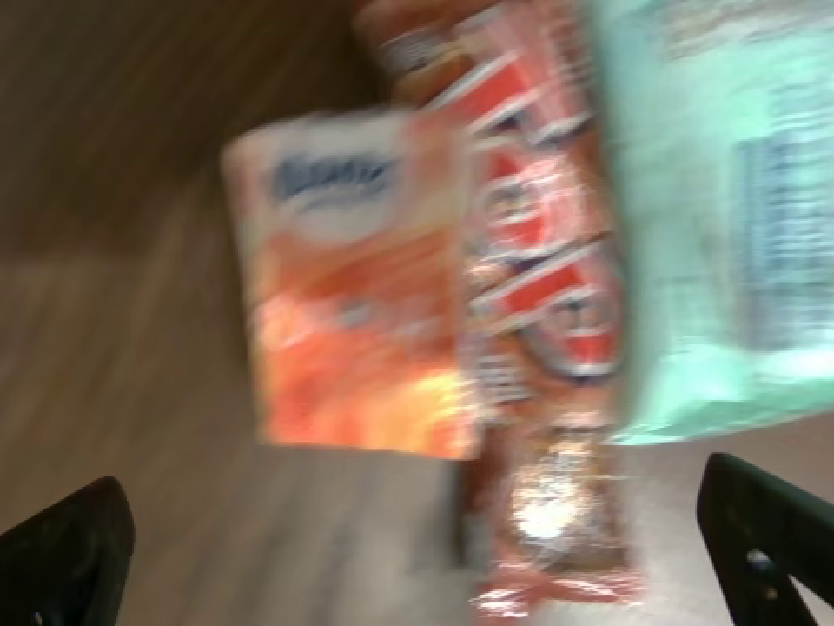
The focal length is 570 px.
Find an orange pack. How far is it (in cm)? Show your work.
Location: (353, 277)
Edges: (345, 113), (361, 450)
Apparent size = sqrt((361 - 345)**2 + (450 - 113)**2) = 337 px
Real size ~ 7.9 cm
Distance = focal length * real size / apparent size = 570 * 7.9 / 337 = 13.4 cm
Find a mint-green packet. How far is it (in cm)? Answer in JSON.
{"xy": [768, 192], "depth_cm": 12.9}
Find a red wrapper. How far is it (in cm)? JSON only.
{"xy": [546, 298], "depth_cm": 14.0}
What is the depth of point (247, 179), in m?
0.126
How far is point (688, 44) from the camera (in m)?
0.127
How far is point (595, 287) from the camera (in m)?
0.140
